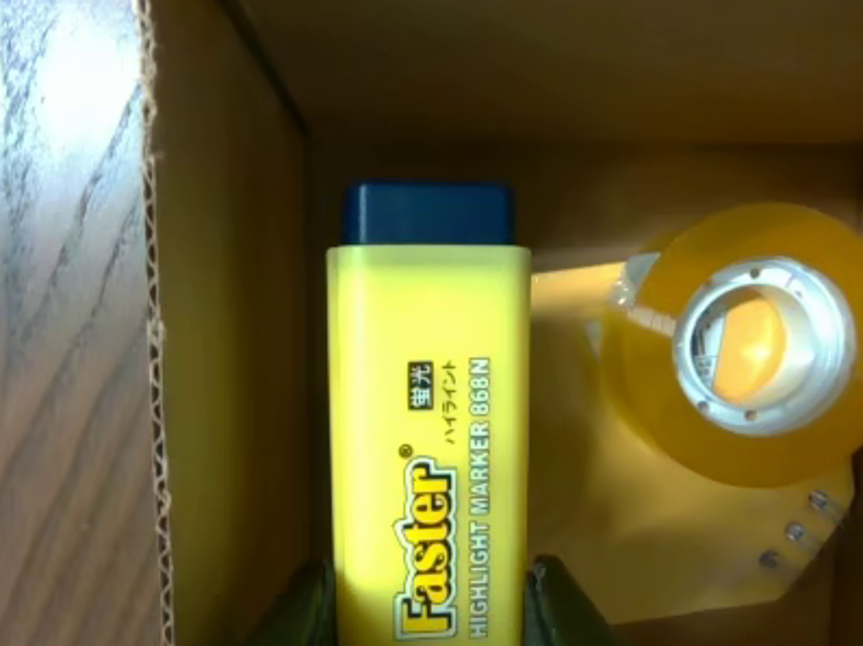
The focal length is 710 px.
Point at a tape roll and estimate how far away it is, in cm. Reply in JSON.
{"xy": [757, 339], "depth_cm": 14.0}
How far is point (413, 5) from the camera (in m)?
0.085
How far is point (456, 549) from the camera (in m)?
0.083
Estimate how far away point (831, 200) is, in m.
0.161
